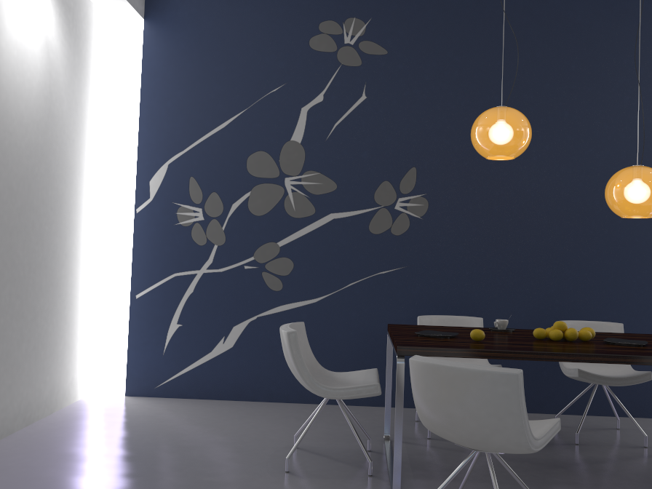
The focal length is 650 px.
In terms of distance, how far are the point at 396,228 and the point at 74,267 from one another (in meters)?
2.58

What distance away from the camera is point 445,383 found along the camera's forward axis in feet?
8.78

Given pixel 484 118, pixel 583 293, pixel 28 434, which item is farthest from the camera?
pixel 583 293

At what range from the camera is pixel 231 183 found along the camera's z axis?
5468mm

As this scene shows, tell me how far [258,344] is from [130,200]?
1750 millimetres

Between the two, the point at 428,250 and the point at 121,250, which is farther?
the point at 121,250

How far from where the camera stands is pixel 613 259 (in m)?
5.29

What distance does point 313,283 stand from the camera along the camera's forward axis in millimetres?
5415

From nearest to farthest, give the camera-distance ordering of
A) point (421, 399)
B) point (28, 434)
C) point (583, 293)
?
point (421, 399), point (28, 434), point (583, 293)

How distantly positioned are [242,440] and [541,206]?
9.92 ft

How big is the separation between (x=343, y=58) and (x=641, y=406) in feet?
12.5

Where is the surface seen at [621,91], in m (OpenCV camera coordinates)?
(2.48, -1.28, 5.32)

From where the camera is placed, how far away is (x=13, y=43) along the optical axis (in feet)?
13.4

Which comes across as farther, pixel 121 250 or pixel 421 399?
pixel 121 250

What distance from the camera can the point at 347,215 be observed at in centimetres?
541

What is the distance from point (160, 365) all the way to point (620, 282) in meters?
3.89

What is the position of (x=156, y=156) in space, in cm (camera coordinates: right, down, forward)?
(-144, -75, 551)

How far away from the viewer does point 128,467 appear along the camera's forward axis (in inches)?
145

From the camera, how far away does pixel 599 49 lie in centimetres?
533

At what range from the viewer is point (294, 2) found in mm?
5472

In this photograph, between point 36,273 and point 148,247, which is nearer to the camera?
point 36,273

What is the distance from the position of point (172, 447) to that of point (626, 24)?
15.9 ft

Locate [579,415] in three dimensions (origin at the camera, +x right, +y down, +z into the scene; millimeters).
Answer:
(2084, 1402, 5277)
